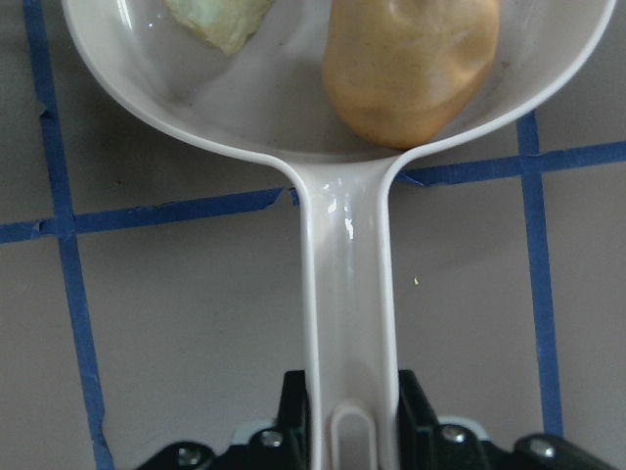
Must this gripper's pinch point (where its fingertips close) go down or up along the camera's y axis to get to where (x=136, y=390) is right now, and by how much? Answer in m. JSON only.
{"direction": "down", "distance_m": 0.025}

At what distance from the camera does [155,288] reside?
237 millimetres

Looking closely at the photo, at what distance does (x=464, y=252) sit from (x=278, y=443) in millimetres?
154

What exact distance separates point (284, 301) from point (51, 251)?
4.89 inches

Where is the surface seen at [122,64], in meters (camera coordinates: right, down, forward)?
(-0.083, -0.074, 0.197)

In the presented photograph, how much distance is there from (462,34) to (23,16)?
21.5cm

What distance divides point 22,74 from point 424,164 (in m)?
0.209

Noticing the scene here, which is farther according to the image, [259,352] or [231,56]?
[259,352]

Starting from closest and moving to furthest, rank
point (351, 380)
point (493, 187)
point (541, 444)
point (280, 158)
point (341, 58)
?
point (541, 444), point (351, 380), point (341, 58), point (280, 158), point (493, 187)

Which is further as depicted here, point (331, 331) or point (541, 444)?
point (331, 331)

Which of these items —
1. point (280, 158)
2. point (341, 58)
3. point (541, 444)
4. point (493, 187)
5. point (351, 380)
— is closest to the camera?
point (541, 444)

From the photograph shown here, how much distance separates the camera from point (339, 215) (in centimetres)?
14.8

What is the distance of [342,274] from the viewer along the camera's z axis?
0.146 meters

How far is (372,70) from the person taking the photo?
167 mm

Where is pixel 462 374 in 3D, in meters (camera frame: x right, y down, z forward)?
(0.077, 0.073, 0.237)

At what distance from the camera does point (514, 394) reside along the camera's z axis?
0.778 feet

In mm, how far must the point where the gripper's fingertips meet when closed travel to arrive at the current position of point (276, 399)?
91

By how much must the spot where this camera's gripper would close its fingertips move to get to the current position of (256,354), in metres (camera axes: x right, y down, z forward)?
(-0.042, 0.005, 0.078)

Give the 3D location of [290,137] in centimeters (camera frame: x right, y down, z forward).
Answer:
(-1.2, -4.5, 21.1)

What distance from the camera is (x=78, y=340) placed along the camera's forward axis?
24.0 cm

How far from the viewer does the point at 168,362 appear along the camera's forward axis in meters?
0.240

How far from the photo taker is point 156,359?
240 mm

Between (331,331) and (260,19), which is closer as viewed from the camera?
(331,331)

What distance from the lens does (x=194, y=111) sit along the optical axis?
0.214 m

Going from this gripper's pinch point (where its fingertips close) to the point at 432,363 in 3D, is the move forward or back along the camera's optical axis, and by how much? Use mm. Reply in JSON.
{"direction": "forward", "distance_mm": 77}

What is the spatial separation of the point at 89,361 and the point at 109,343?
0.049 ft

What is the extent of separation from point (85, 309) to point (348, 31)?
18.9 centimetres
